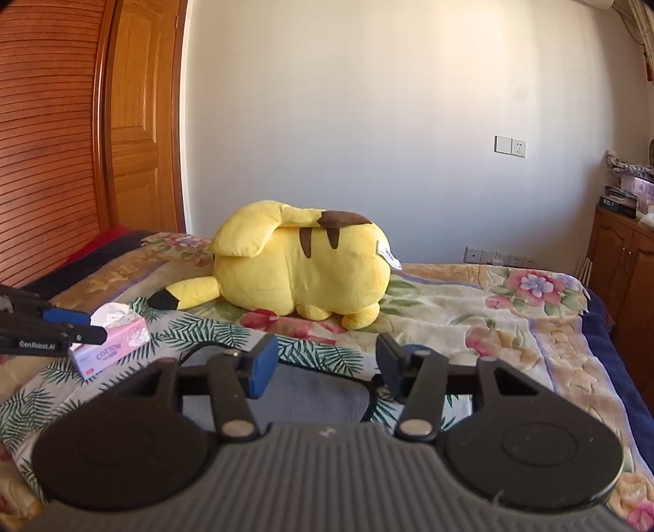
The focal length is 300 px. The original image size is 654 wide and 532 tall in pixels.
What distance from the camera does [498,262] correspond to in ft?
4.730

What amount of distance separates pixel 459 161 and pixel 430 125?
228 mm

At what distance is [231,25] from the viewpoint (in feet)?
4.367

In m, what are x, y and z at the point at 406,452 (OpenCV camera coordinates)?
(0.015, 0.035, 0.048)

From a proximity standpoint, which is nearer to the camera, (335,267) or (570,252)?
(335,267)

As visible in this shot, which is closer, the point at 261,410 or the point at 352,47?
the point at 261,410

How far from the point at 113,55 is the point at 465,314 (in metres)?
1.292

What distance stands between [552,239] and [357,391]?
1.508 meters

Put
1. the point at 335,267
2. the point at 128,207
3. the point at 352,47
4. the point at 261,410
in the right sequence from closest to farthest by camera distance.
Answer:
the point at 261,410, the point at 335,267, the point at 352,47, the point at 128,207

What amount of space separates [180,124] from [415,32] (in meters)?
1.489

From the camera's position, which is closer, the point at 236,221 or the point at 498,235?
the point at 236,221

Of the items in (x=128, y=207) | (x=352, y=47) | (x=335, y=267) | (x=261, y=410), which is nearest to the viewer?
(x=261, y=410)

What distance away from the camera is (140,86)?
1244 mm

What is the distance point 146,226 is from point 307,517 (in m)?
1.882

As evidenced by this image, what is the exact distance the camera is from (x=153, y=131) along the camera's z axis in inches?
56.89

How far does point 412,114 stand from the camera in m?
1.316

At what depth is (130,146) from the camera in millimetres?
1306

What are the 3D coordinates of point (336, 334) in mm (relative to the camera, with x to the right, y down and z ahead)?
(15, 127, 576)

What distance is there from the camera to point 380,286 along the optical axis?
57.4 centimetres

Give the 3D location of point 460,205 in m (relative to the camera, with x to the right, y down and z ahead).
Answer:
(0.668, -0.316, 1.410)

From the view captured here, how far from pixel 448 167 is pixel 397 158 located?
26.0cm

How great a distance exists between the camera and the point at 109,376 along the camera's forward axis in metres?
0.372

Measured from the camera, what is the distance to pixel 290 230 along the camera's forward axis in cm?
61.5
